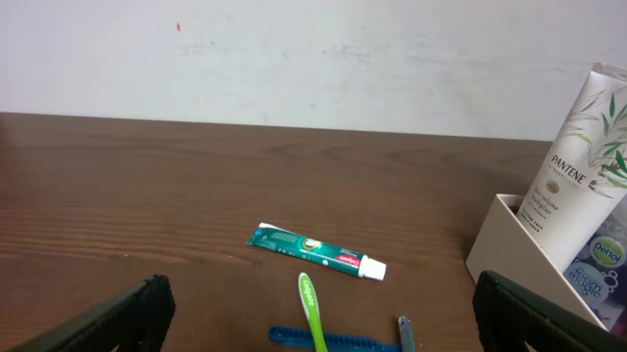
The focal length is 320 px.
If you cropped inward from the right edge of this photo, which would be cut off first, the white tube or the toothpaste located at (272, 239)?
the white tube
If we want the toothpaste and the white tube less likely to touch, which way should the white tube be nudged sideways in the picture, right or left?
right
